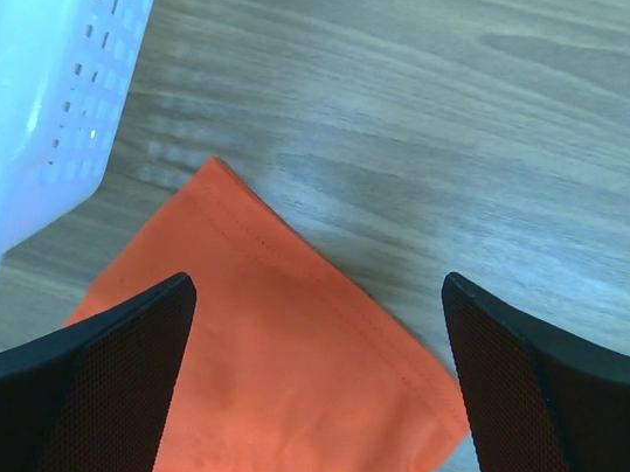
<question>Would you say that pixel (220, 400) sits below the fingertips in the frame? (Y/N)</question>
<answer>Y.</answer>
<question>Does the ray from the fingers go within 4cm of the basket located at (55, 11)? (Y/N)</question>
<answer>N</answer>
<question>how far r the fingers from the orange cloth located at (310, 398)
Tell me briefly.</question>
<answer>The orange cloth lies roughly 6.9cm from the fingertips.</answer>
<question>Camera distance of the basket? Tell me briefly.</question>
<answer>The camera's distance to the basket comes out to 8.3cm.</answer>
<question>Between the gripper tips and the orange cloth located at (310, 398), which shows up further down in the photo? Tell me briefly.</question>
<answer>The orange cloth located at (310, 398) is further down in the photo.</answer>
